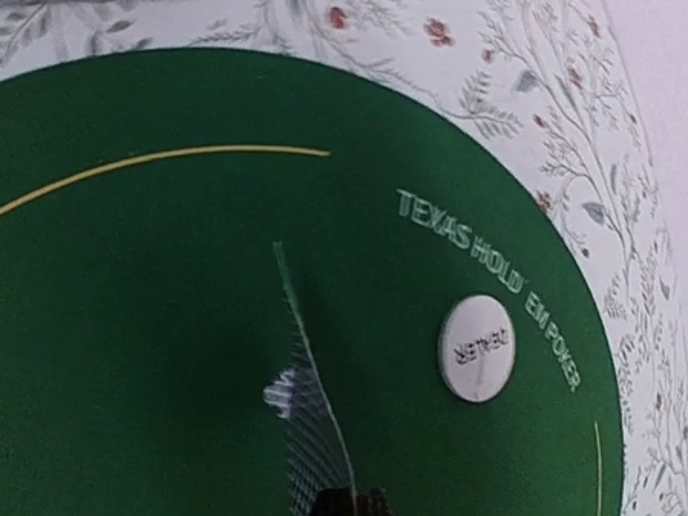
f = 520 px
> The point at (431, 343) is how far from the point at (19, 20), in meters? No need to be exact.
Approx. 0.19 meters.
> How far off is the point at (134, 14) from whoever took this picture, in meters? No need to be exact.
Approx. 0.15 meters.
> How far is the point at (371, 135) from the point at (134, 14), in meters? No need to be exact.
Approx. 0.10 meters.
> distance from the point at (615, 325) to the point at (77, 395), in meters? No need to be exact.
Approx. 0.31 meters.
> what depth is the point at (19, 20) at
(in meters) No need to be exact.
Approx. 0.13 meters.
> Give the depth of the point at (598, 417) relative to the camera. (in meters) No need to be exact.
Approx. 0.29 meters.
